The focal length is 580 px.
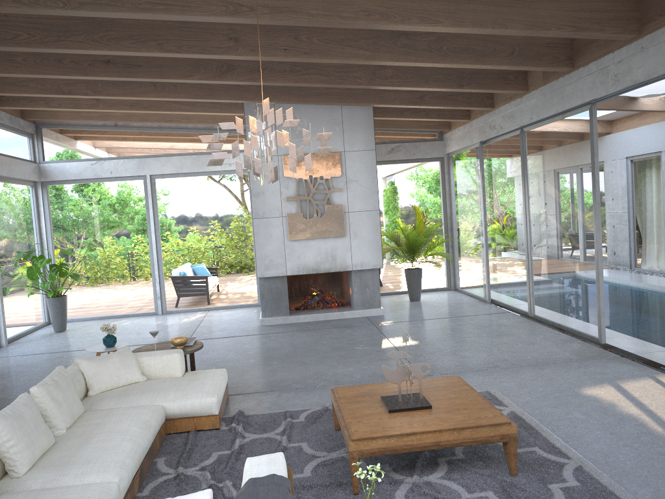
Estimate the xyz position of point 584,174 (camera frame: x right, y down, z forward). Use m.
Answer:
(2.94, -0.87, 6.70)

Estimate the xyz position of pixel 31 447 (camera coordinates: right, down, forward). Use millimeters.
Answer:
(-1811, 1190, 3464)

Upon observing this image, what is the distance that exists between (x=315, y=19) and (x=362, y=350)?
3.90 m

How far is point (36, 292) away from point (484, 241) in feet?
26.5

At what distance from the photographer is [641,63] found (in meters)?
5.34

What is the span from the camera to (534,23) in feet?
17.0

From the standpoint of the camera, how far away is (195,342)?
6.16 metres

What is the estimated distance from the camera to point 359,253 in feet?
30.6

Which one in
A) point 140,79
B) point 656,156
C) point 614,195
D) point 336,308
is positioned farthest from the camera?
point 614,195

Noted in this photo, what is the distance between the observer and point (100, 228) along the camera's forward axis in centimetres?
1096

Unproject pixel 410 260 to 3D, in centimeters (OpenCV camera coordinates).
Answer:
(144, 21, 1071)

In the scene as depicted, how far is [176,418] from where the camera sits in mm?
4668

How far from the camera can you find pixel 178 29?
19.7ft

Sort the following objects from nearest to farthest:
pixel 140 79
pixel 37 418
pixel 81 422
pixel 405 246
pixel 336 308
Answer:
pixel 37 418 < pixel 81 422 < pixel 140 79 < pixel 336 308 < pixel 405 246

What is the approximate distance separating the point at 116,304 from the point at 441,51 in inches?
309

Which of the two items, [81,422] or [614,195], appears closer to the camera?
[81,422]

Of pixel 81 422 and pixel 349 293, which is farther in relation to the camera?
pixel 349 293

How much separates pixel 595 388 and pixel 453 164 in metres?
6.72

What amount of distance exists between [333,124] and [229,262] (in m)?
3.66

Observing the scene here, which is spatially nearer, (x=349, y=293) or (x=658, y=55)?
(x=658, y=55)

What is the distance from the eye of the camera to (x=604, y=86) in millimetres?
5939

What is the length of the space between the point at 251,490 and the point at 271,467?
0.25 meters

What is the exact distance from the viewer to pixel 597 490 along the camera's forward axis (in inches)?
131
